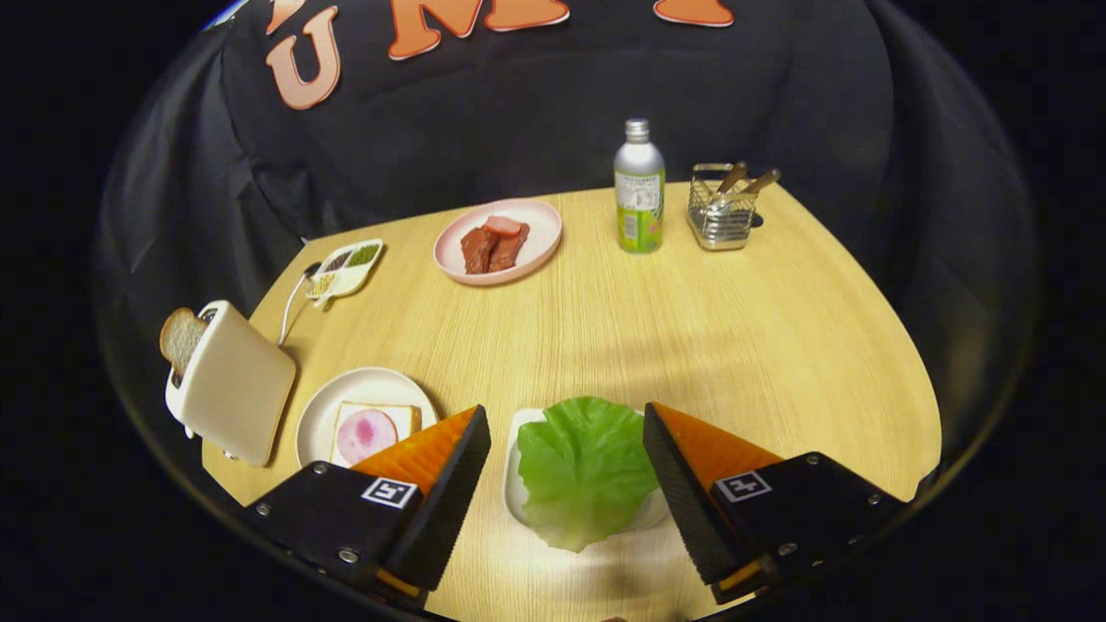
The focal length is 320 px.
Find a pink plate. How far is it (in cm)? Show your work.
Pixel: (532, 212)
Endpoints: (434, 260), (561, 224)
Size in the image = √((561 − 434)² + (260 − 224)²) = 132 px
Real size ≈ 20.9 cm
Depth = focal length × real size ÷ size in the image = 320 × 20.9 ÷ 132 = 50.7 cm
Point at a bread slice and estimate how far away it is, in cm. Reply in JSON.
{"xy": [404, 415], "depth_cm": 26.1}
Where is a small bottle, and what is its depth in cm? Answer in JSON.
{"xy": [638, 159], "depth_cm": 33.4}
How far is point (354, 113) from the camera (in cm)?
56.7
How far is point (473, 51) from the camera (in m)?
0.455
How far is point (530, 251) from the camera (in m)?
0.481
